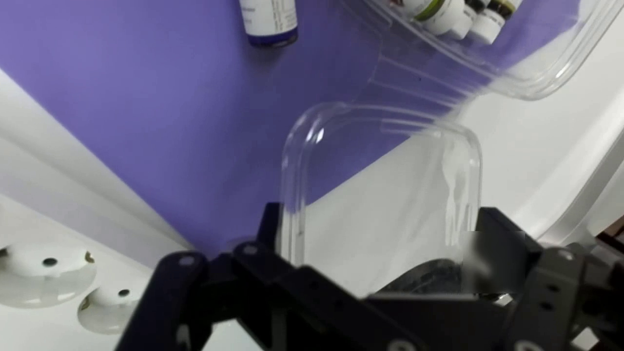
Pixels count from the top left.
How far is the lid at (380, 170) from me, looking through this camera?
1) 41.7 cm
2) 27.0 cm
2)

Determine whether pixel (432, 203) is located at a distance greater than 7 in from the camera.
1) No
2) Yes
2)

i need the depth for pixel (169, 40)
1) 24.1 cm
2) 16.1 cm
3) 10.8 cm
2)

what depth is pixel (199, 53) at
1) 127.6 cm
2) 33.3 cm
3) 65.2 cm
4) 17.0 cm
4)

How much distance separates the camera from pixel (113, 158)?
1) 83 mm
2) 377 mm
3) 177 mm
3)

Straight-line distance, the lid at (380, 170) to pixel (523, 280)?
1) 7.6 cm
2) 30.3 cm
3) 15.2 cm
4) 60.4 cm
3)

